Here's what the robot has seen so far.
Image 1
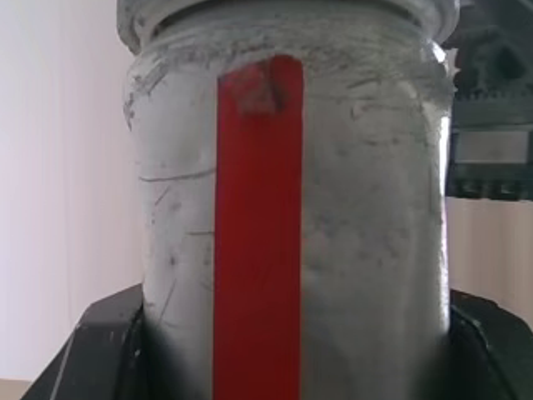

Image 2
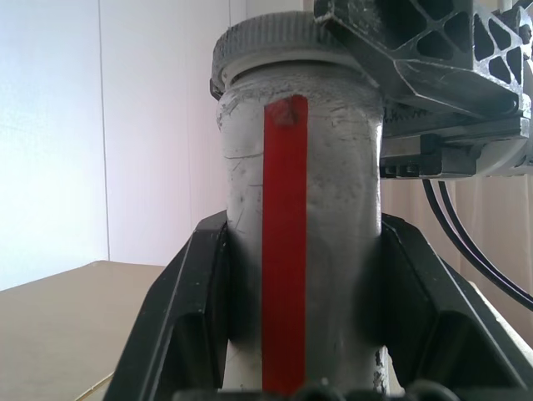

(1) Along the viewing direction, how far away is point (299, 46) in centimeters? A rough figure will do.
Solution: ~7 cm
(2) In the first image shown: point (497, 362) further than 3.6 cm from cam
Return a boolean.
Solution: True
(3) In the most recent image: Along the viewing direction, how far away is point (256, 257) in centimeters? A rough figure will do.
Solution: ~7 cm
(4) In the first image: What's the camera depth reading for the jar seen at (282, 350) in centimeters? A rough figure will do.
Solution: ~7 cm
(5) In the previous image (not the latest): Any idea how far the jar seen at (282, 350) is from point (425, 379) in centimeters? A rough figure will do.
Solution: ~2 cm
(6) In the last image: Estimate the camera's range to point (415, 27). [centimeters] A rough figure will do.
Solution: ~6 cm
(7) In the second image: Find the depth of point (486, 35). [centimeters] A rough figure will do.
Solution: ~7 cm
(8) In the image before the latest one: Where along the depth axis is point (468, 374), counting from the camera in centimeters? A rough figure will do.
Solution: ~7 cm
